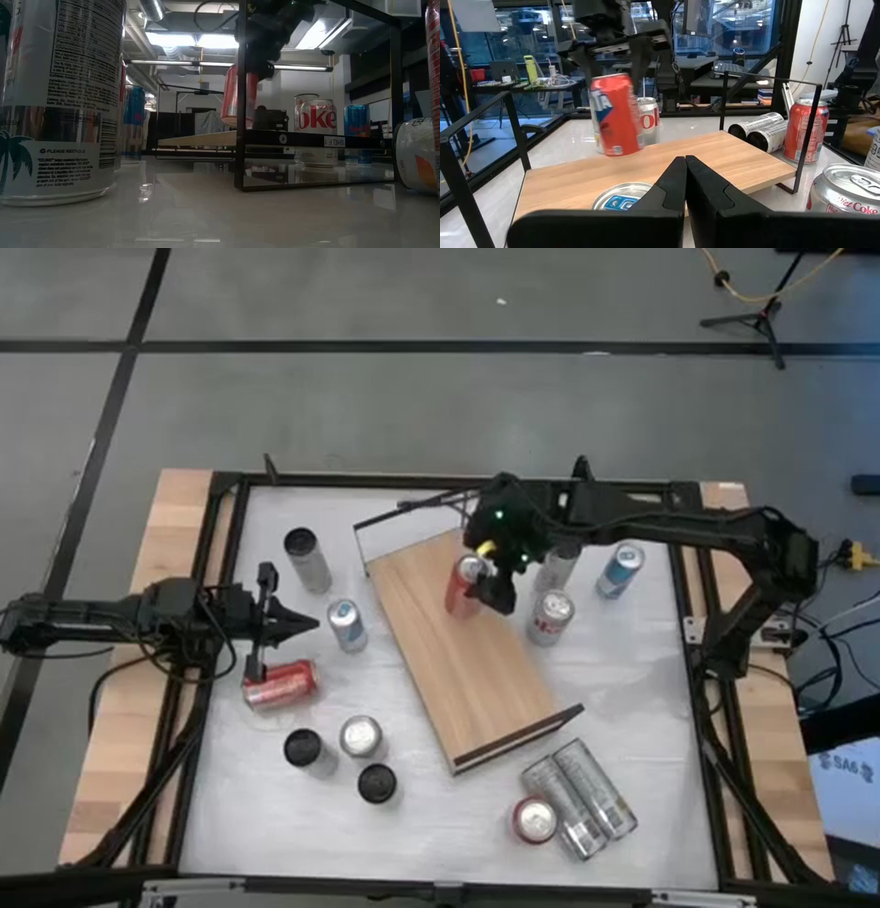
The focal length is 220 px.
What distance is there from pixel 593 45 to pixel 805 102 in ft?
1.32

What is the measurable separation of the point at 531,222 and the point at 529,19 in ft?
12.89

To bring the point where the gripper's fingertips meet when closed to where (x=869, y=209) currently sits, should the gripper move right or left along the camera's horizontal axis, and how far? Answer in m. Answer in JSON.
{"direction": "right", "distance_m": 0.153}

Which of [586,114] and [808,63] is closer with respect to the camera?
[586,114]

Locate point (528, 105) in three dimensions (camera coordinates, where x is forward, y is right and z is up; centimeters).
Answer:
(317.4, -192.1, 29.4)

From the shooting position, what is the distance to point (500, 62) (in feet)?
7.79

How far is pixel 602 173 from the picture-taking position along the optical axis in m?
0.36

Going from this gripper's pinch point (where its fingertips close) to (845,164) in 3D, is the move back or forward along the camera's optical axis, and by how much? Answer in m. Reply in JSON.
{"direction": "forward", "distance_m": 0.102}

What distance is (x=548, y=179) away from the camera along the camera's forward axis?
13.57 inches

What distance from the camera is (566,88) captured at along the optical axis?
6.470 ft

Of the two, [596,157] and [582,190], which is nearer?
[582,190]

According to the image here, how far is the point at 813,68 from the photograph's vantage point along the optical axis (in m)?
2.98

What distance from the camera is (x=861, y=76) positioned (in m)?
0.68

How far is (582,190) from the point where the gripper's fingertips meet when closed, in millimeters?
253

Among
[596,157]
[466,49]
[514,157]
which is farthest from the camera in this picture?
[466,49]

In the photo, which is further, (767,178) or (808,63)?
(808,63)

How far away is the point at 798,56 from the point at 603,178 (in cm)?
335.3

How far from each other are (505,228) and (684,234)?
25.0 centimetres

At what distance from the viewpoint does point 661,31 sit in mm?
321

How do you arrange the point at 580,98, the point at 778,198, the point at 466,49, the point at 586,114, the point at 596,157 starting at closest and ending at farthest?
1. the point at 778,198
2. the point at 596,157
3. the point at 586,114
4. the point at 580,98
5. the point at 466,49

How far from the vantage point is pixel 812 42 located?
9.454 feet

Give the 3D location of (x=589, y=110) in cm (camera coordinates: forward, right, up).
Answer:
(83.6, -27.3, 5.9)

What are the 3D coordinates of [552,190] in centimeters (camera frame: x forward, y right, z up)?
(32.0, -15.8, -9.2)

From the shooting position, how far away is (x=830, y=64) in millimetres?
2972

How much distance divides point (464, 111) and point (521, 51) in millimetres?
1482

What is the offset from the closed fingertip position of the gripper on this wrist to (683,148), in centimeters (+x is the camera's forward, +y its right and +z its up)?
(32.8, 3.2, -2.4)

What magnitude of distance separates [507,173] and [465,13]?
3352 mm
